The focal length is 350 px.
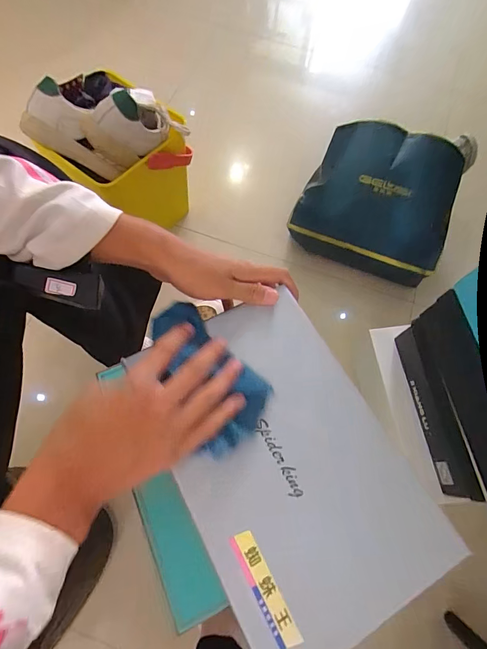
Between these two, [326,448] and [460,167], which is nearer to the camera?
[326,448]

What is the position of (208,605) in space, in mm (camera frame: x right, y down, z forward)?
(-35, 282, 354)

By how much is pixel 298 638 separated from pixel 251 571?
5.4 centimetres

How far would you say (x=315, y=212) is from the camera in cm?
81.8

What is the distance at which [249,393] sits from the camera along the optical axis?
0.327 m

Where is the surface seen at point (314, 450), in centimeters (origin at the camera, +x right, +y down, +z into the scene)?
(7.1, 12.6, 35.4)

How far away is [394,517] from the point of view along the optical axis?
0.310 m

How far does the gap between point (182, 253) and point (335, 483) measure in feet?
0.861

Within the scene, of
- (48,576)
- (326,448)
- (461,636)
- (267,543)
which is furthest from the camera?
(461,636)

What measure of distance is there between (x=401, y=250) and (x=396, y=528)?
630mm

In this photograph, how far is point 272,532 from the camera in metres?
0.326

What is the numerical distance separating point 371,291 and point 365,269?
59 millimetres

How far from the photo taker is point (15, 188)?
283 millimetres

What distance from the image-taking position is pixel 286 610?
268 mm

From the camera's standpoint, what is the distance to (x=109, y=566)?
632 millimetres

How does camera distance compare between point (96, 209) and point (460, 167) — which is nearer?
point (96, 209)

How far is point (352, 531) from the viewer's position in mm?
314

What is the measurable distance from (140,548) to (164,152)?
0.744 metres

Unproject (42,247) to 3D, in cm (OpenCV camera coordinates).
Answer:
(-16.7, -6.4, 29.4)

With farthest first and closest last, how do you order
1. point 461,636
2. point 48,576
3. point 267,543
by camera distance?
point 461,636
point 267,543
point 48,576

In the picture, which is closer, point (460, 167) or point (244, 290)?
point (244, 290)

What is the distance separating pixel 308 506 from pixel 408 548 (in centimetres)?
8.6

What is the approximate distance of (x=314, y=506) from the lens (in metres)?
0.333
